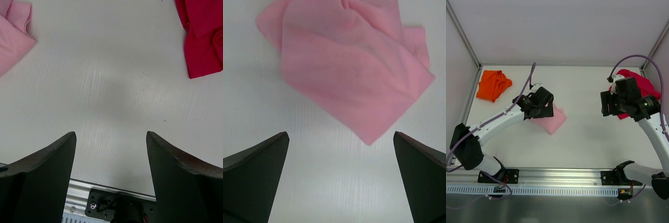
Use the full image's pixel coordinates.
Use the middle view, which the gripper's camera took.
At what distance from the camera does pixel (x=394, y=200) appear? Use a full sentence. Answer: Pixel (x=394, y=200) appears at a camera distance of 32.5 centimeters.
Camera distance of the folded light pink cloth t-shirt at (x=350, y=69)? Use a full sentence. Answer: The camera depth at the folded light pink cloth t-shirt at (x=350, y=69) is 26.6 centimeters.
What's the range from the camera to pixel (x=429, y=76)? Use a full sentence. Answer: The z-distance from the camera to pixel (x=429, y=76) is 27.0 centimeters.
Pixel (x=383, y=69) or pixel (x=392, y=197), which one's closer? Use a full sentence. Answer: Of the two, pixel (x=392, y=197) and pixel (x=383, y=69), the one nearest the camera is pixel (x=383, y=69).
